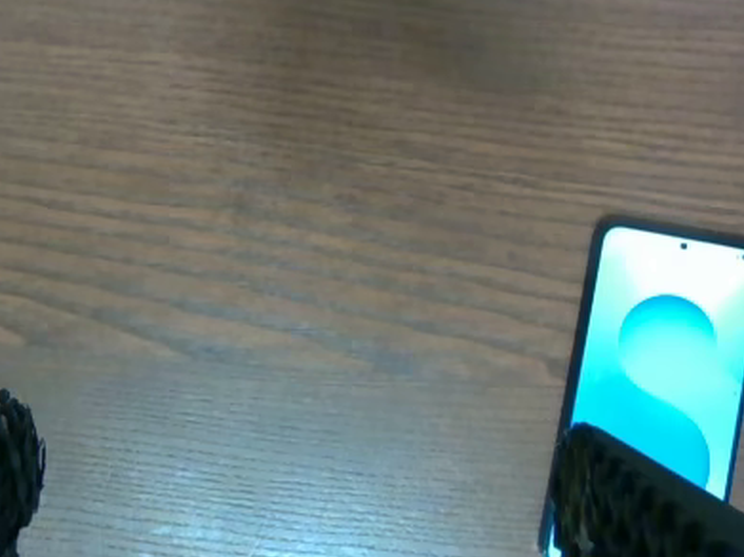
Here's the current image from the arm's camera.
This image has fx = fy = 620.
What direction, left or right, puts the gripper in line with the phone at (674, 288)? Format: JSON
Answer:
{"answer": "right"}
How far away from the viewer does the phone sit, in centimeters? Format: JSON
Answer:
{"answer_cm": 27.5}
